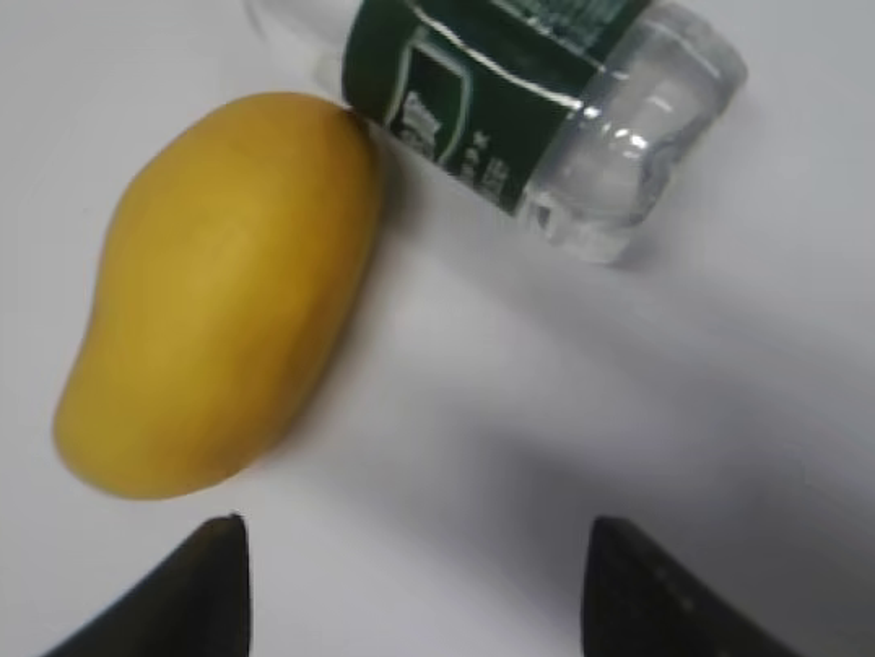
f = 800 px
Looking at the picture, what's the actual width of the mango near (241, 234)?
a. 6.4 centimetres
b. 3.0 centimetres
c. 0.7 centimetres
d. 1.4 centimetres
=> a
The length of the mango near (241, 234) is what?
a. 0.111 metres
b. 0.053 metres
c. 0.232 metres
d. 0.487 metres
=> a
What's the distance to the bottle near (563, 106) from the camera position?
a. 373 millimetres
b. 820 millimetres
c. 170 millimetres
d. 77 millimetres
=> c
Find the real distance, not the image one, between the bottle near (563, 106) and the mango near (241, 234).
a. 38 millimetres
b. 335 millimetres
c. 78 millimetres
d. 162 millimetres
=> c
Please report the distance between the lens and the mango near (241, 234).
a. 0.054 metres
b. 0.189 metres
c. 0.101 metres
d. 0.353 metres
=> b
